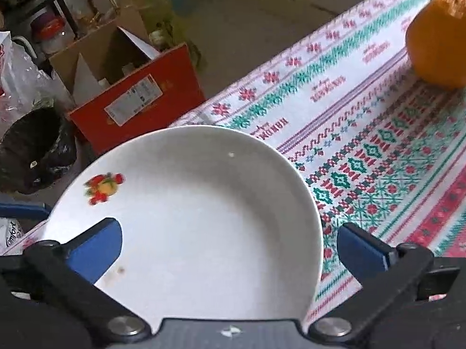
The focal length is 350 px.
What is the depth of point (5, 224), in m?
0.74
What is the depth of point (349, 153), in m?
0.25
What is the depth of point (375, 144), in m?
0.25
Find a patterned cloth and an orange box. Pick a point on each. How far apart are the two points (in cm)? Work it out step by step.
Patterned cloth: at (393, 154), depth ≈ 23.7 cm
Orange box: at (160, 89), depth ≈ 79.6 cm
Difference in the image plane ≈ 31.1 cm
Depth difference = 79.6 - 23.7 = 55.9 cm
Straight-line distance = √(difference in the image plane² + depth difference²) = √(31.1² + 55.9²) = 64.0 cm
